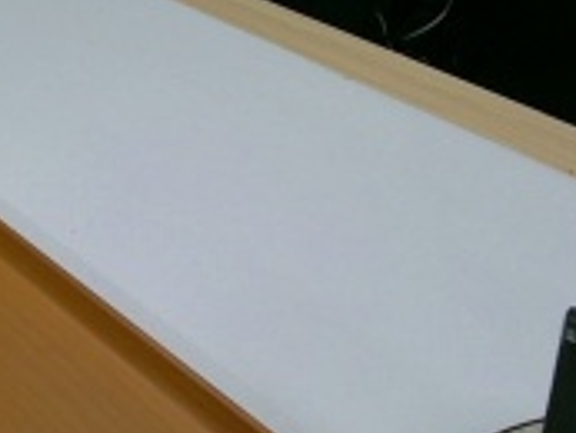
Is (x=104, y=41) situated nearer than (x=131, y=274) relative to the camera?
No

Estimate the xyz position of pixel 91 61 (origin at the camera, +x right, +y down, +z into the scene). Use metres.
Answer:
(-0.115, -0.091, 0.418)

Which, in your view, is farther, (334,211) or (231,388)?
(334,211)

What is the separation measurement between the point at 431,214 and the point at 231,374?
0.442ft

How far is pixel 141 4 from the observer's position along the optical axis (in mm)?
488

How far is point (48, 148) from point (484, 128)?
0.255m

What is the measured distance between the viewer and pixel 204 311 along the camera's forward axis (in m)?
0.275

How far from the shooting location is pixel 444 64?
5.329ft

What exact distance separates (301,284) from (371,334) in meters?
0.035

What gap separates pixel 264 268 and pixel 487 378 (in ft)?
0.304

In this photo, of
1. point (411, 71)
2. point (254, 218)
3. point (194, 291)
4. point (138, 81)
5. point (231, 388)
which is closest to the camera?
point (231, 388)

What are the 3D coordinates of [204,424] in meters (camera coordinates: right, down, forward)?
(-0.027, 0.067, 0.230)

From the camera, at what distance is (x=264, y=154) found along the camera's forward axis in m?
0.366

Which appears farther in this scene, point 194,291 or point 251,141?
point 251,141

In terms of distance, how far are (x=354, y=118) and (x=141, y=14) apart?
16.9 cm

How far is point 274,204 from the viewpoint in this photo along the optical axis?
0.334 meters

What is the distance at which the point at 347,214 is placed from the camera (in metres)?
0.335

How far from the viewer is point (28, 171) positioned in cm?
32.9

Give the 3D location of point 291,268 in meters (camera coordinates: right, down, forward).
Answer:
(0.001, 0.021, 0.302)

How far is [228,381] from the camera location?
0.250 m

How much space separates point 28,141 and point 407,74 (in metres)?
0.257

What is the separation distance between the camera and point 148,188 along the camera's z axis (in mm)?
331

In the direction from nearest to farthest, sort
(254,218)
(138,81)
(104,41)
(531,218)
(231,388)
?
(231,388)
(254,218)
(531,218)
(138,81)
(104,41)
